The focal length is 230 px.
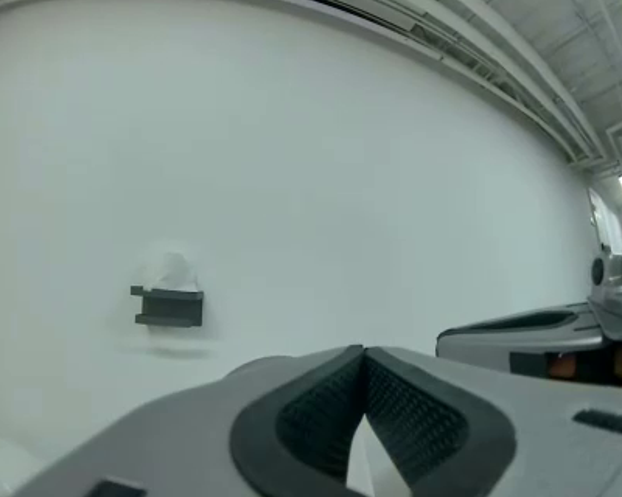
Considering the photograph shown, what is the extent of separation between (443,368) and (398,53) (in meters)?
1.689

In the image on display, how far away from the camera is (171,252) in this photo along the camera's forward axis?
1.980 ft

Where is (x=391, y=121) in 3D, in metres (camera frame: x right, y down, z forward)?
(0.355, -0.597, 0.956)

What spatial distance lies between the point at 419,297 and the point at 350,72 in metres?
1.090

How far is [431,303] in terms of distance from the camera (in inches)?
33.24

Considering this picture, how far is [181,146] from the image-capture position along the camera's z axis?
2.309ft

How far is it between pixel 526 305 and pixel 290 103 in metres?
1.675

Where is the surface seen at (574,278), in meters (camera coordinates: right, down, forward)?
(2.406, 0.336, 1.328)

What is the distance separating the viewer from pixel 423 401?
0.063 m

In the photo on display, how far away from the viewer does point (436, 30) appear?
0.981 meters

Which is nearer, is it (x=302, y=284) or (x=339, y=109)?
(x=302, y=284)

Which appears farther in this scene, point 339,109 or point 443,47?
point 443,47

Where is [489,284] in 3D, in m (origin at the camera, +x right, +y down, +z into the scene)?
(0.882, 0.200, 0.955)

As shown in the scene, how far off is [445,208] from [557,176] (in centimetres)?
213.9

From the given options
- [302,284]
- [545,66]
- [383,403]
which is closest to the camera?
[383,403]

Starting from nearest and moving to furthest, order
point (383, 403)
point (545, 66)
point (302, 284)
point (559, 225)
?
point (383, 403) < point (302, 284) < point (545, 66) < point (559, 225)

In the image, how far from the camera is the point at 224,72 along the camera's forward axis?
30.81 inches

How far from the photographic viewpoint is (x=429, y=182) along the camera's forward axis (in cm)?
95.6

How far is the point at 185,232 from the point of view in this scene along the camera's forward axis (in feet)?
2.213

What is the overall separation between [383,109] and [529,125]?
205.0cm

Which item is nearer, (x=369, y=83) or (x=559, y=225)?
(x=369, y=83)

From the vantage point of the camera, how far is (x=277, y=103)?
2.685 ft

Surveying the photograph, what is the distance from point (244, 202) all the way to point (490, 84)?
188.5 centimetres
